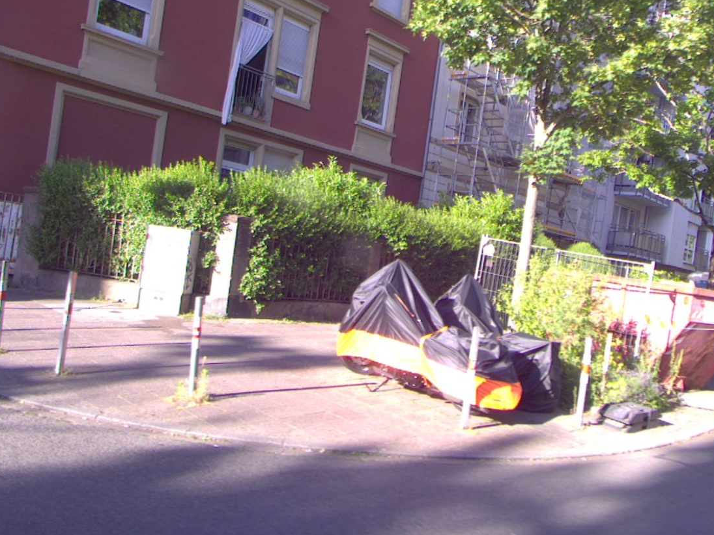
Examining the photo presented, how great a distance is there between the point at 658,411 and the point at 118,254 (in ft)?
29.1

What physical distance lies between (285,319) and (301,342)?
1.81 m

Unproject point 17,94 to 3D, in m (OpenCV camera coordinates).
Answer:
(-6.12, -3.04, 12.53)

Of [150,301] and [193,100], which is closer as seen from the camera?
[150,301]

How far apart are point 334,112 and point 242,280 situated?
800cm

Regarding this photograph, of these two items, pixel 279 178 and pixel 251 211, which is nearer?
pixel 251 211

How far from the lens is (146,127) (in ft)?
46.6

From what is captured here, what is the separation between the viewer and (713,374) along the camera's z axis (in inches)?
409

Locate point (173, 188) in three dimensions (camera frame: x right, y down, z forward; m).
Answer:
(-2.94, -1.24, 10.92)

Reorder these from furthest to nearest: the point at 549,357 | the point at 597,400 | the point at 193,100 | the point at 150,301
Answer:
the point at 193,100 > the point at 150,301 > the point at 597,400 > the point at 549,357

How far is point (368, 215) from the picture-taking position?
42.5 ft

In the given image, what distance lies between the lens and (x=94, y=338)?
27.9 feet

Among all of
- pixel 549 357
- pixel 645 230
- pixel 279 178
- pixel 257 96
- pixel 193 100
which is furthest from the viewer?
pixel 645 230

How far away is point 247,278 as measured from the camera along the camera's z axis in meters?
10.9

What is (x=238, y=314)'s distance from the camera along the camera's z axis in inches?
428

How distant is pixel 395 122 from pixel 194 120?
254 inches

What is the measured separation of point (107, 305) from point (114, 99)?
4728mm

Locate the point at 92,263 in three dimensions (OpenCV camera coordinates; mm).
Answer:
(-4456, -68, 11614)

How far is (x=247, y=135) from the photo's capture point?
15.8 metres

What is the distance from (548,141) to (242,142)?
27.3 ft

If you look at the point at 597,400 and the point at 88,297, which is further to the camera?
the point at 88,297

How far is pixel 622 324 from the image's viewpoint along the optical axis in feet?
34.3

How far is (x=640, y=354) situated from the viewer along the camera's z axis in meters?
9.09
